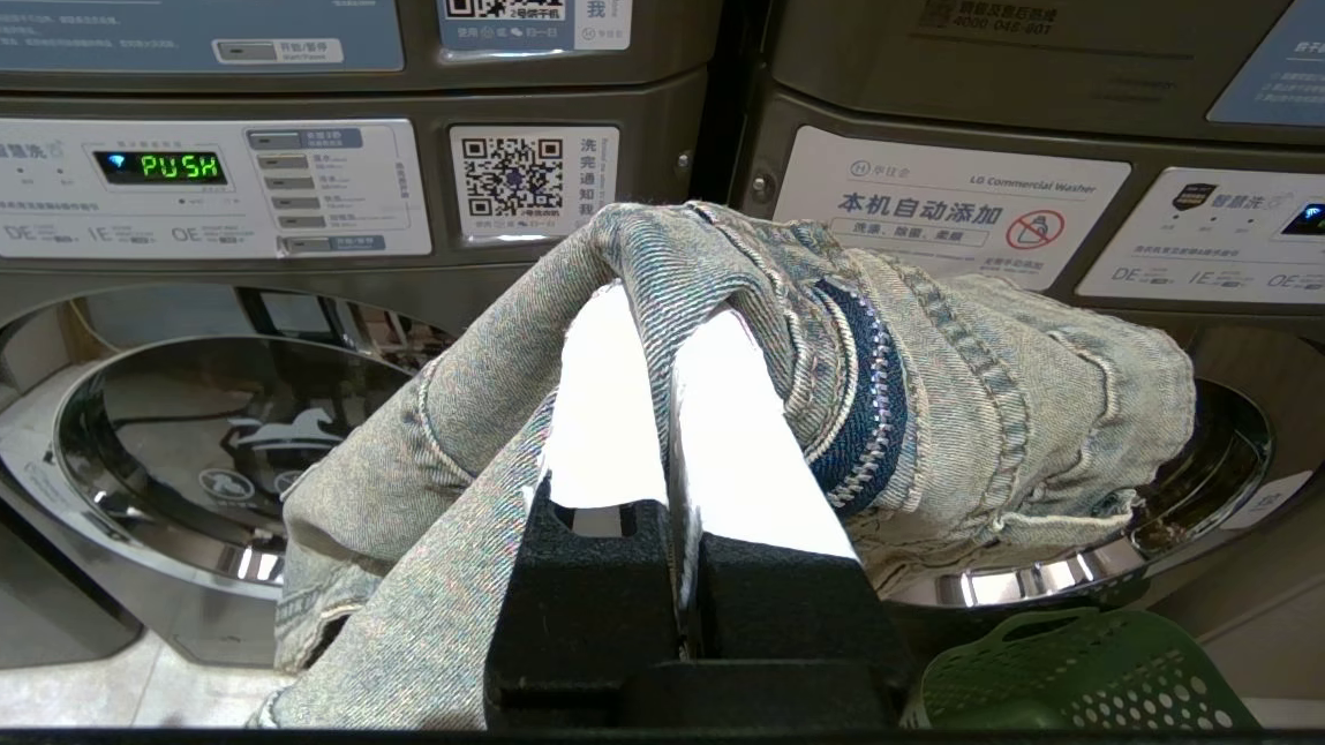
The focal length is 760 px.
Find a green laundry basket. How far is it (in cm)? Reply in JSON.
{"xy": [1083, 686], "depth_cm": 108.1}
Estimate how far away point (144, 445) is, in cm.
68.2
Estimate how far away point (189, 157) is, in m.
0.433
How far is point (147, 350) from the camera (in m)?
0.583
